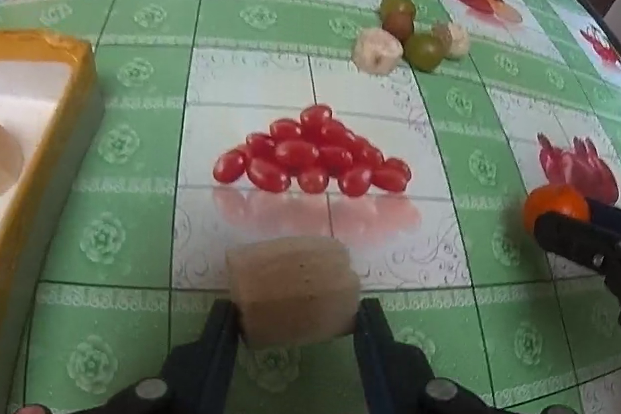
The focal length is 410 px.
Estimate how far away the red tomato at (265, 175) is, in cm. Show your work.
True span ≈ 2.1 cm
Edge pixels: (246, 169), (290, 183)
Span in pixels = √((290 - 246)² + (183 - 169)²) = 46 px
Distance from the camera = focal length · true span / span in pixels = 410 · 2.1 / 46 = 18.7 cm
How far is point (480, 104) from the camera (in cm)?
24.5
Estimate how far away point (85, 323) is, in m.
0.139
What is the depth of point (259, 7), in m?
0.248
